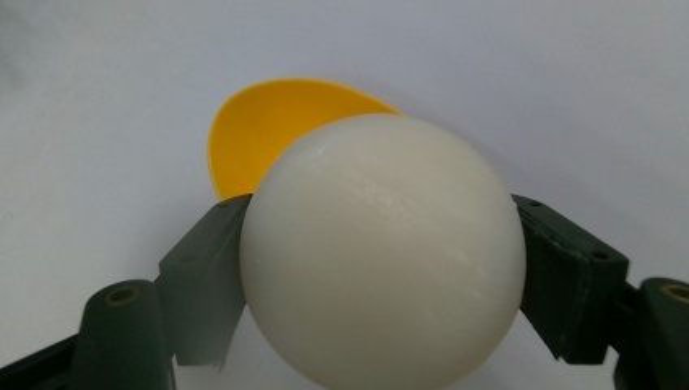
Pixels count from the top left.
**Question:** Find a ball. Give the pixel, then the depth in inches.
**Answer:** (382, 251), 2.6 inches

